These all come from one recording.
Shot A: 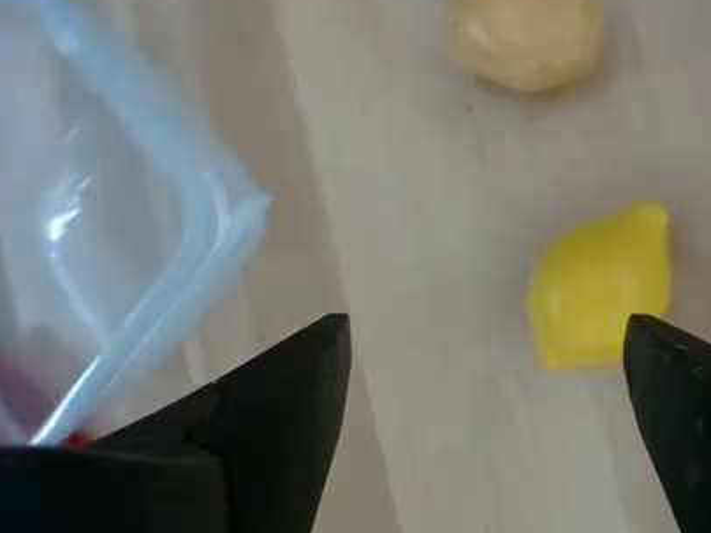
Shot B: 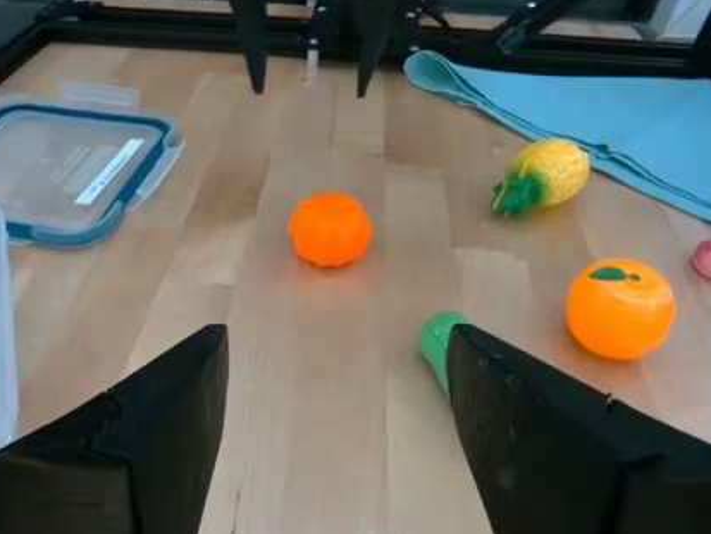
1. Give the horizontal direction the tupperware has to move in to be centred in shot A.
right
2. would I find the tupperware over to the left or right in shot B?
left
